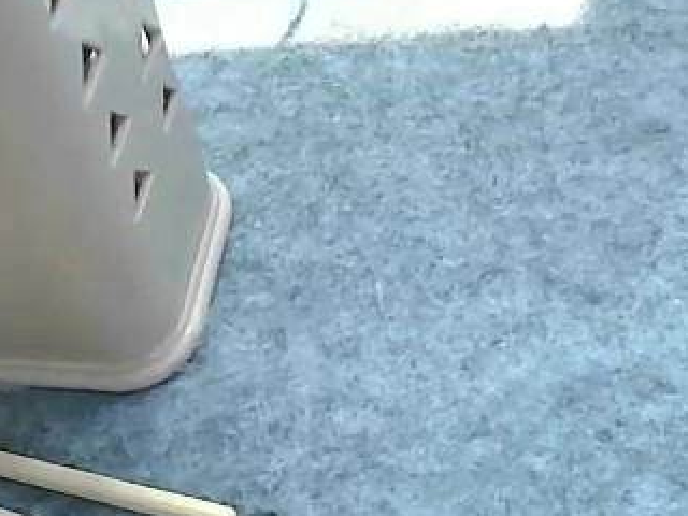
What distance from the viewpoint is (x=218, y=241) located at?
253mm

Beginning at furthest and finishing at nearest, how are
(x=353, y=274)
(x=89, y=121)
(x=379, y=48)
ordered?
(x=379, y=48), (x=353, y=274), (x=89, y=121)

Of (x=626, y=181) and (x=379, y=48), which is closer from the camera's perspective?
(x=626, y=181)

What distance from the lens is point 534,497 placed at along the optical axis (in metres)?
0.198

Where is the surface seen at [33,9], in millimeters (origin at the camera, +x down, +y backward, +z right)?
(-40, -163, -51)

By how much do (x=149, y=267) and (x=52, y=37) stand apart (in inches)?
2.41

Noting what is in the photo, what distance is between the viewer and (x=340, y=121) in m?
0.282

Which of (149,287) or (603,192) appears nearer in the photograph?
(149,287)

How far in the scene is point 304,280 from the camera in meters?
0.245

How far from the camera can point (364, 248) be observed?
9.81 inches

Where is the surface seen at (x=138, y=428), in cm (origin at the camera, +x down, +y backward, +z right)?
(4.0, -22.2, -4.8)

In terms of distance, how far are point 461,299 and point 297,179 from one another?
2.44 inches

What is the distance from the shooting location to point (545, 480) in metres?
0.201

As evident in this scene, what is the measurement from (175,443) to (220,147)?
0.097 m

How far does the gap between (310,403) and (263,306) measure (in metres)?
0.032

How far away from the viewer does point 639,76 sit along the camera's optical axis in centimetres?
27.8

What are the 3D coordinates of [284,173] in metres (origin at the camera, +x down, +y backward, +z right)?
(-0.023, -0.271, -0.016)

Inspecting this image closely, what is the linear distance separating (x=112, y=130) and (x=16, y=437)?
0.079 meters

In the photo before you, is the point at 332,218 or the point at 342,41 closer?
the point at 332,218

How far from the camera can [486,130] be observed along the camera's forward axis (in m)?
0.272

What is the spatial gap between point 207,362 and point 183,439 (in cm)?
2.2

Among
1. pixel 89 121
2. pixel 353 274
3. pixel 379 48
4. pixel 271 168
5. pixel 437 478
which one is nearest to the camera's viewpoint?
pixel 89 121

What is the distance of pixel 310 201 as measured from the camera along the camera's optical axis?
0.263 m
